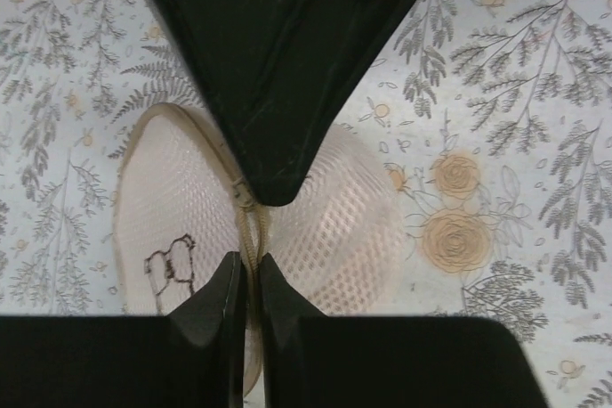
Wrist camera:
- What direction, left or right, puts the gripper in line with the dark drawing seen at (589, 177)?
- Right
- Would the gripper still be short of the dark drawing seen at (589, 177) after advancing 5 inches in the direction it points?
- No
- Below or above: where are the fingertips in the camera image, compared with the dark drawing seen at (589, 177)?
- Below
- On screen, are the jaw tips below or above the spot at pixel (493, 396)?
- Above
